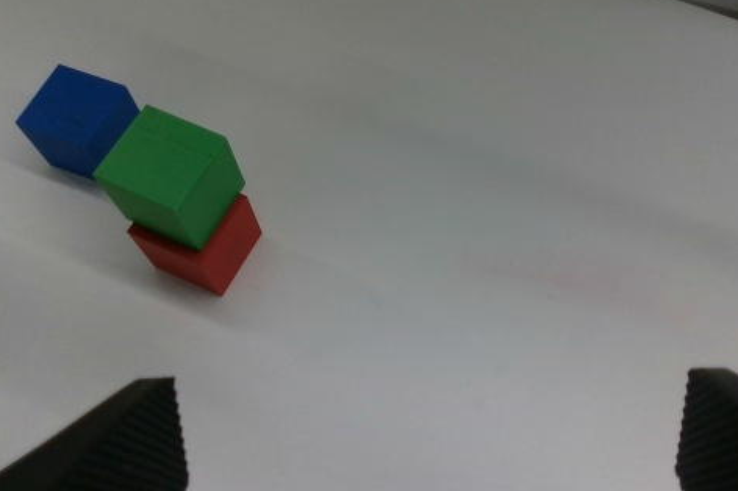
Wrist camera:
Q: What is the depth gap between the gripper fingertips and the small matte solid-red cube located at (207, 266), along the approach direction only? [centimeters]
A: 28.5 cm
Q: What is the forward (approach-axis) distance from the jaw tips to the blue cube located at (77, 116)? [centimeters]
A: 34.5 cm
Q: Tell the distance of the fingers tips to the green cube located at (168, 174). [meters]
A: 0.300 m
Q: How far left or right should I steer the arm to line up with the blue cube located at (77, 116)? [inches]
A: Left by 8.6 in
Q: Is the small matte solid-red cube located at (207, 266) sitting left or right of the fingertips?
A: Left
